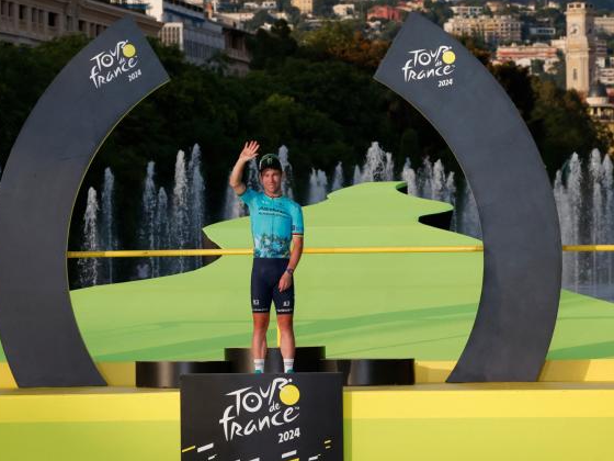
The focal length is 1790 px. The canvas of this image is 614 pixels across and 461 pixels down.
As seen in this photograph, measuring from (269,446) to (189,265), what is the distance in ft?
143

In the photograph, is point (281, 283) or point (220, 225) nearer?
point (281, 283)

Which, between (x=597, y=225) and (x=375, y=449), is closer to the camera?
(x=375, y=449)

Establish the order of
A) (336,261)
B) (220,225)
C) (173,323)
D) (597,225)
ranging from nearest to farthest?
(173,323)
(336,261)
(220,225)
(597,225)

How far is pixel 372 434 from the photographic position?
10286 millimetres

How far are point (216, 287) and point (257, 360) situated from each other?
9.10 m

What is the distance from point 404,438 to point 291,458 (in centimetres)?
66

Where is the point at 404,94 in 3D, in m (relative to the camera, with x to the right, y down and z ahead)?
(0.62, -0.86, 11.36)

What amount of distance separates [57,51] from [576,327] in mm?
55765

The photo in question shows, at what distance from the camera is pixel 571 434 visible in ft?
33.7

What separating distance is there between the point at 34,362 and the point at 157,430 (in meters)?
1.33

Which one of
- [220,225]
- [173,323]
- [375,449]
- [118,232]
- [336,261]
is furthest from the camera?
[118,232]

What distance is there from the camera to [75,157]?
11.4 metres

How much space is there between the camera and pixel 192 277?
69.2ft

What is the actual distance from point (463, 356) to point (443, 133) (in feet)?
4.63

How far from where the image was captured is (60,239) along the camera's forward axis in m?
11.3

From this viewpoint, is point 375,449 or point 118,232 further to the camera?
point 118,232

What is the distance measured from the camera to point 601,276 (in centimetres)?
4771

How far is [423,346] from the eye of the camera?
13.8 meters

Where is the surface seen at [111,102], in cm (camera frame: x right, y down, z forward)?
(-126, -82, 1149)

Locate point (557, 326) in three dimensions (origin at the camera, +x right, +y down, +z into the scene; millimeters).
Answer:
(2138, 819, 15289)

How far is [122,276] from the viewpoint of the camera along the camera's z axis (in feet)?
182

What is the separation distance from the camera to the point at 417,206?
32.6 meters
